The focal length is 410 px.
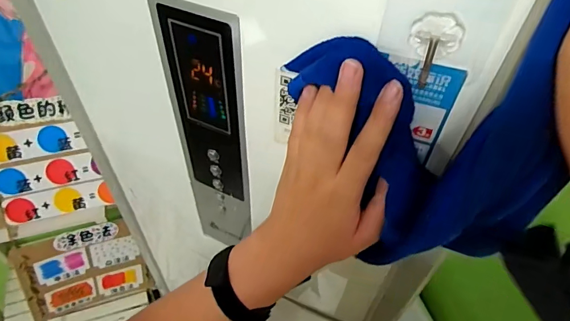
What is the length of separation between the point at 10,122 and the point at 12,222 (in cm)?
19.9

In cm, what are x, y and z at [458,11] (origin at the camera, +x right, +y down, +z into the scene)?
(9.0, -7.8, 22.5)

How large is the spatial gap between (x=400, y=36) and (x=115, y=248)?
837mm

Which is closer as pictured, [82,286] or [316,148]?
[316,148]

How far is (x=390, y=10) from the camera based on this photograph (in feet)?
0.781

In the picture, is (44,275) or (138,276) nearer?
(44,275)

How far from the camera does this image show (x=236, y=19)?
28.3 centimetres

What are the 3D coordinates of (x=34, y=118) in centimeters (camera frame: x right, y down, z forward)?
(-47.0, -7.8, 74.0)

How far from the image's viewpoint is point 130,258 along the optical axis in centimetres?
93.2

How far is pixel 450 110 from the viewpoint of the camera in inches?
10.63

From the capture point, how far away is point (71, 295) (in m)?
0.891

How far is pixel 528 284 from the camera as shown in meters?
0.279

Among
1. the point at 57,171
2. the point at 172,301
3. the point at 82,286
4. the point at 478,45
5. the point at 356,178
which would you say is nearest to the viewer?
the point at 478,45

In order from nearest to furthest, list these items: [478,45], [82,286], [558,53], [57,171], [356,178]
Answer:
[558,53]
[478,45]
[356,178]
[57,171]
[82,286]

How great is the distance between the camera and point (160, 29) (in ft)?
1.057

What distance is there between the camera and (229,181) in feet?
1.446

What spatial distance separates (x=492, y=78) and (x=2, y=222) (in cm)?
85.9

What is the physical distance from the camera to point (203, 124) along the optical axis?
0.388 m

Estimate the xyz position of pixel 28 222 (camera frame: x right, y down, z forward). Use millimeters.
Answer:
(-505, 123, 775)

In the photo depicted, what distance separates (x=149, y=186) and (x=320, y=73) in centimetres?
73.7

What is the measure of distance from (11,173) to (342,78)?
740 millimetres

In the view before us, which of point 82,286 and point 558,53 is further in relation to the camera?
point 82,286
